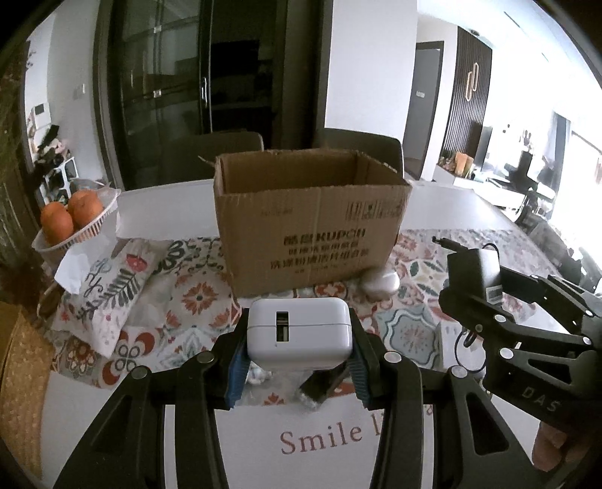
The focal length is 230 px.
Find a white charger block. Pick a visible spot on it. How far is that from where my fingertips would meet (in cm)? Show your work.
Where the fingertips would meet: pixel (298, 316), depth ≈ 13.1 cm
White charger block: pixel (289, 333), depth ≈ 8.5 cm
Ahead = object depth − fingertip depth = 8.5 − 13.1 = -4.6 cm
Right of the fingertips ≈ -0.3 cm
Down from the fingertips ≈ -0.5 cm
Distance = √(ahead² + right² + down²) = √((-4.6)² + (-0.3)² + (-0.5)²) = 4.6 cm
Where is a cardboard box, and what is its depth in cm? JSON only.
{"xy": [304, 218], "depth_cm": 24.8}
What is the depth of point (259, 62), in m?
1.115
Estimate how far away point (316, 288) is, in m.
0.326
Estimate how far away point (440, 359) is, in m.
0.226
